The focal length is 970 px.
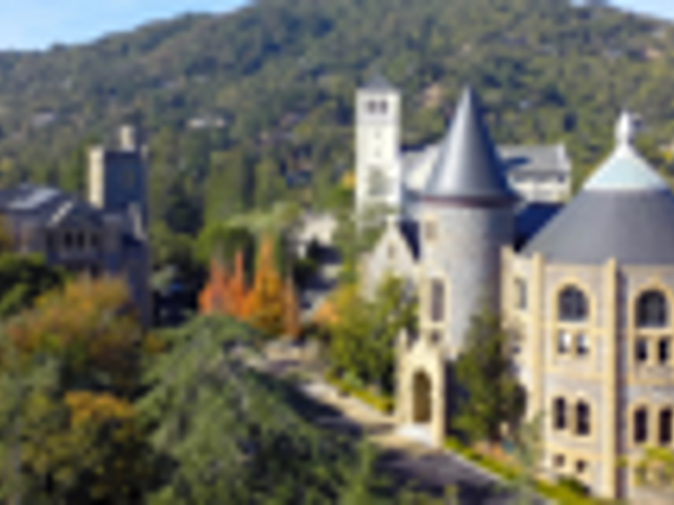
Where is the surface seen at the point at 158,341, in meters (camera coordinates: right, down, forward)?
(-7.42, 3.70, 40.31)

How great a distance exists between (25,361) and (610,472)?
773 inches

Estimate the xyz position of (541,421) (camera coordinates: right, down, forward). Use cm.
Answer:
(714, 589, 3378)

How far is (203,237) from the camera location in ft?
237

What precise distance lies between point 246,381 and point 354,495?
21.5 feet

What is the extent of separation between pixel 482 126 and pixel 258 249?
1397 inches

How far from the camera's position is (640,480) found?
31.8 meters

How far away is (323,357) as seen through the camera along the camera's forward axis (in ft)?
168

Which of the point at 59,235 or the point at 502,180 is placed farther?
the point at 59,235

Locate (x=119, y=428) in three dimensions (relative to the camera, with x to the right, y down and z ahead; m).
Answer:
(-5.92, 4.79, 26.42)

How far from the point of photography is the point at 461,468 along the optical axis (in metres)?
34.8

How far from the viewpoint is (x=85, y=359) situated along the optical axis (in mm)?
33781

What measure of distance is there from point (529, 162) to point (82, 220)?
40.5 metres

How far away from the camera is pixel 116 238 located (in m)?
50.8

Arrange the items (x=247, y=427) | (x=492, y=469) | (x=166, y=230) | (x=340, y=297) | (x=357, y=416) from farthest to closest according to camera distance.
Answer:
(x=166, y=230), (x=340, y=297), (x=357, y=416), (x=492, y=469), (x=247, y=427)

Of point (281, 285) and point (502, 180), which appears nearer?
point (502, 180)

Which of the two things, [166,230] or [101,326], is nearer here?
[101,326]

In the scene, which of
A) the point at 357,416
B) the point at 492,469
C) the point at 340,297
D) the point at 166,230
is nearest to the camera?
the point at 492,469

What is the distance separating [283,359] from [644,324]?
2485cm

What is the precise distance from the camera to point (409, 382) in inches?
1555

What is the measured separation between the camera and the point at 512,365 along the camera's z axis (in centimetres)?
3600

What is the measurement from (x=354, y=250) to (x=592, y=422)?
3334 cm

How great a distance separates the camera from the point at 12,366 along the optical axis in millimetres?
27141
